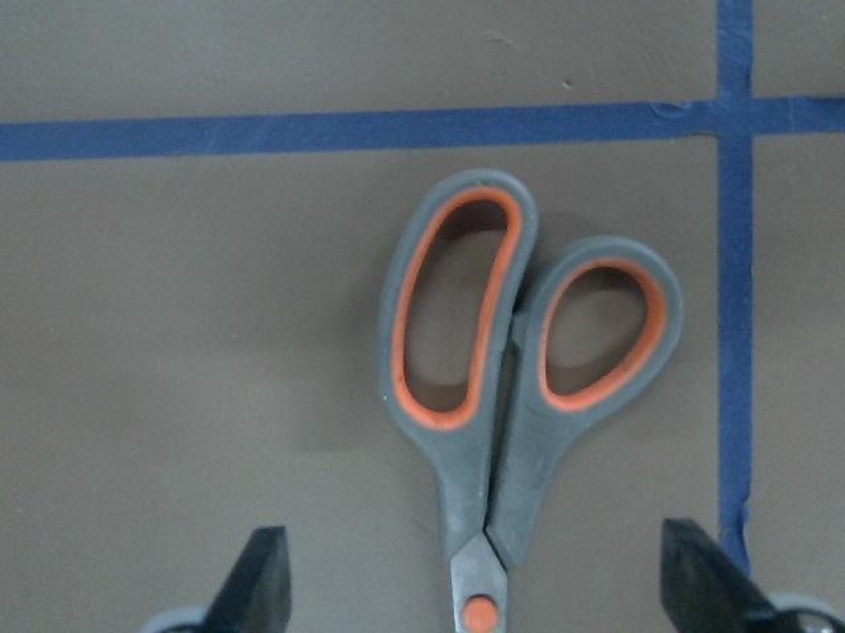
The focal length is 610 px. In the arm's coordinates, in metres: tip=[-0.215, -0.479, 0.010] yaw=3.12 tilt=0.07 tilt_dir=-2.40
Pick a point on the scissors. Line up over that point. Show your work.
Scissors: pixel (530, 438)
Going straight down, the gripper lands at: (467, 525)
Gap right in the picture ~ 0.017 m
Gap up in the picture ~ 0.024 m
Picture right, in the arm's axes = (cos(yaw), sin(yaw)) = (cos(3.12), sin(3.12)) = (-1.000, 0.022)
Picture up, in the arm's axes = (-sin(yaw), cos(yaw)) = (-0.022, -1.000)
Move = gap right * picture right + gap up * picture up = 0.017 * (-1.000, 0.022) + 0.024 * (-0.022, -1.000) = (-0.018, -0.024) m
Goal = tip + move = (-0.215, -0.479) + (-0.018, -0.024) = (-0.233, -0.503) m
Length of the move = sqrt((-0.018)**2 + (-0.024)**2) = 0.030 m
Lined up to begin with (within 0.02 m)? 0.030 >= 0.02, so no
